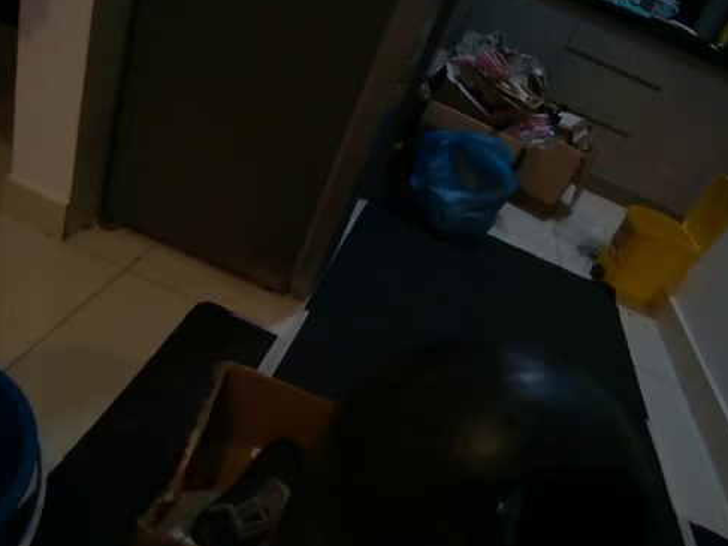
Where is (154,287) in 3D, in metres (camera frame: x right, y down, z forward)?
(-0.456, 0.032, 1.314)

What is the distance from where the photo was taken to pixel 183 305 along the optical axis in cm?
129.7

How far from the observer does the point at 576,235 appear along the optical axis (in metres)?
2.492

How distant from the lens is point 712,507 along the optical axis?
1.396 m

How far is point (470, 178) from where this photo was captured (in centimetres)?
199.7

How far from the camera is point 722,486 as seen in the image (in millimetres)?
1472

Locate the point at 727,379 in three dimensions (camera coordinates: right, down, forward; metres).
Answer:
(0.975, 0.285, 1.643)

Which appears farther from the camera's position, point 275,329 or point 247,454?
point 275,329

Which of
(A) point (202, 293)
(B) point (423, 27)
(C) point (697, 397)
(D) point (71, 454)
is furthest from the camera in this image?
(C) point (697, 397)

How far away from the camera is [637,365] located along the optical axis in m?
1.809

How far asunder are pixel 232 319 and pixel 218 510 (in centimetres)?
50.5

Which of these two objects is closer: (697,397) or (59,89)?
(59,89)

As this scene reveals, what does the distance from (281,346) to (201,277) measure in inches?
10.48

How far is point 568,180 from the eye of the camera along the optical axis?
2.469m

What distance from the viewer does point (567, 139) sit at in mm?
2489

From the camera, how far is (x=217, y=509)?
34.87 inches

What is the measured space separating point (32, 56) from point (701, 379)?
1.833 metres

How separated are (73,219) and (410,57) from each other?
0.807 meters

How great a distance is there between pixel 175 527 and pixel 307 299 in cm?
68.2

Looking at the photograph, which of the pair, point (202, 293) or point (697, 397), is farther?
point (697, 397)

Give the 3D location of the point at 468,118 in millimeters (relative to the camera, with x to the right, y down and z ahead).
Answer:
(359, -531, 2091)

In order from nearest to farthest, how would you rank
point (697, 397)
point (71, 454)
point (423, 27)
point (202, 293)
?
point (71, 454)
point (423, 27)
point (202, 293)
point (697, 397)

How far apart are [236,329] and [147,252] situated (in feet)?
1.003
